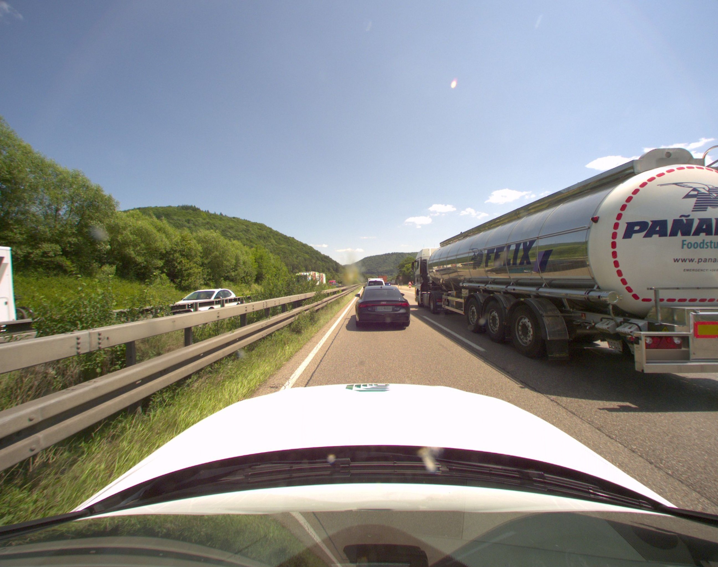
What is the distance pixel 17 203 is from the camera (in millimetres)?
18751

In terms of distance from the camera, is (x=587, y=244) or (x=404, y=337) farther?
(x=404, y=337)

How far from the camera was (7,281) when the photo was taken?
8.09 meters

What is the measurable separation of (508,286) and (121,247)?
37240mm

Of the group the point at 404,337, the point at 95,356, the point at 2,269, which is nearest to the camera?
the point at 95,356

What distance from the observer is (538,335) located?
16.3 feet

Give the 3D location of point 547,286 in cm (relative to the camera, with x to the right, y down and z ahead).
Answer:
(339, 8, 497)

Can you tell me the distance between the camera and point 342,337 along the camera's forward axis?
24.4ft

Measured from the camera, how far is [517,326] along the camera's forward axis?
566cm

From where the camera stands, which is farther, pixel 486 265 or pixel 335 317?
pixel 335 317

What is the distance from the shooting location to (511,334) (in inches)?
233

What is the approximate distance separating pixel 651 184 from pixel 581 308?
206 centimetres

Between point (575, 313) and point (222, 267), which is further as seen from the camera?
point (222, 267)

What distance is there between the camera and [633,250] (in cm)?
343

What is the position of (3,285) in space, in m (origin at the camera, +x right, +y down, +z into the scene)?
(-10.69, 0.11, 7.96)

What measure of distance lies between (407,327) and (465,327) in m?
1.89

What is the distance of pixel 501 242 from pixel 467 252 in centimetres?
233

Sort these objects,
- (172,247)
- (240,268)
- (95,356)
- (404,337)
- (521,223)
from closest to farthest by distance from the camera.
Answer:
(95,356) < (521,223) < (404,337) < (172,247) < (240,268)

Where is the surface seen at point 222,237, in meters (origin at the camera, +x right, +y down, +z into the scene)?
(-23.21, -7.24, 44.01)

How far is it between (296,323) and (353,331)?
1.73 meters

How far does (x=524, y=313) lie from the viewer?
539cm

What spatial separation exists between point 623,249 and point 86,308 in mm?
6929

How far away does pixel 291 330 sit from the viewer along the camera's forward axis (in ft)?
24.3
